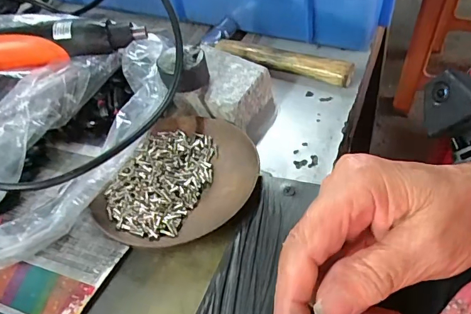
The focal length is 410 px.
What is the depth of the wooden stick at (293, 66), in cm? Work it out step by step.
Edges: (215, 46), (353, 73)
True size ≈ 12.9 cm
Apparent size = √((353 − 215)² + (73 − 46)²) = 141 px
Depth = focal length × true size / apparent size = 410 × 12.9 / 141 = 37.5 cm
